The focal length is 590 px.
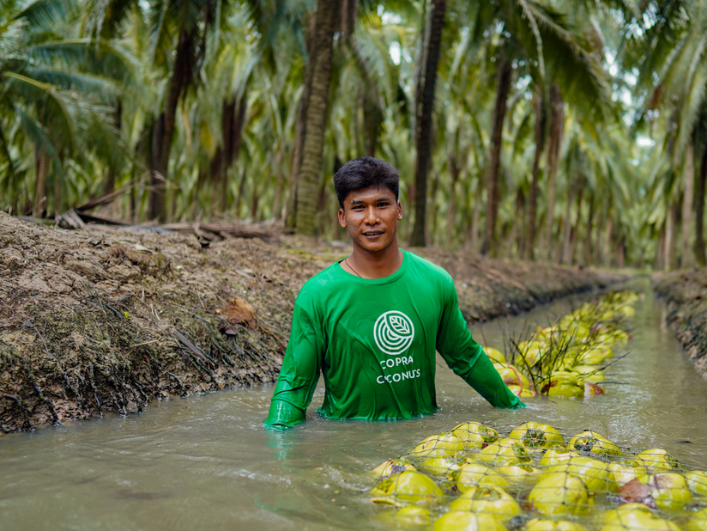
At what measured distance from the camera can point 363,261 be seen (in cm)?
307

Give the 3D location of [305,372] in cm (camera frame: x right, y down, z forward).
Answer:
(-24, 54, 298)

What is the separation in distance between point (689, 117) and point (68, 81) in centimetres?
1912

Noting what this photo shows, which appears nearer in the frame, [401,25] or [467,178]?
[401,25]

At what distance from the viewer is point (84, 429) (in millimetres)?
3009

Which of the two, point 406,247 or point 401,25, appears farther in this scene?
point 401,25

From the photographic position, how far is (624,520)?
69.8 inches

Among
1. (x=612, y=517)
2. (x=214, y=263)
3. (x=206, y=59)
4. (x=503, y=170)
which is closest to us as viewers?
(x=612, y=517)

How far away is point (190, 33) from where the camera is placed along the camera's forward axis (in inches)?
522

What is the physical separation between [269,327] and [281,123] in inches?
834

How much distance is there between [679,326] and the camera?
8.51 meters

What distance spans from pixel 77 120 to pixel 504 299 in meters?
10.2

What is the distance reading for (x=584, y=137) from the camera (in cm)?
2838

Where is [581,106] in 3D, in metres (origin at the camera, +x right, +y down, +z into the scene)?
(4.54, -3.17, 11.51)

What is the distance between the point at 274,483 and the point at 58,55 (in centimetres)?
1753

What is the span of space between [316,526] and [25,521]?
0.90 meters

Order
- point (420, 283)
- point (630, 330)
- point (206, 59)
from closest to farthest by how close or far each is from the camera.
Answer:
point (420, 283) < point (630, 330) < point (206, 59)

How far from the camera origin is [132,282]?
14.9 feet

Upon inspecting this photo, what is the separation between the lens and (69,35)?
22.2m

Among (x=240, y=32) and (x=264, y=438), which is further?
(x=240, y=32)

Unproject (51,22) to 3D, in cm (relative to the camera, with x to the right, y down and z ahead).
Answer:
(-797, -642, 1615)

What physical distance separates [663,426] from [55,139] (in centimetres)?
1566

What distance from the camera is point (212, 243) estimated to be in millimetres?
6843
